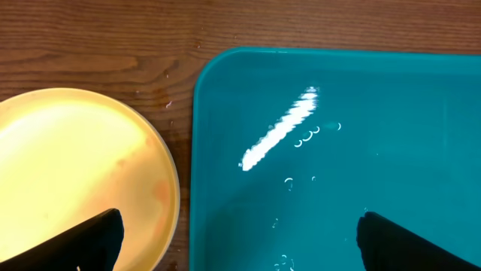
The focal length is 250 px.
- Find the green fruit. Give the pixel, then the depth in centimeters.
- green fruit not visible
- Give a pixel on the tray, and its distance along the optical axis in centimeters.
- (338, 151), 24 centimeters
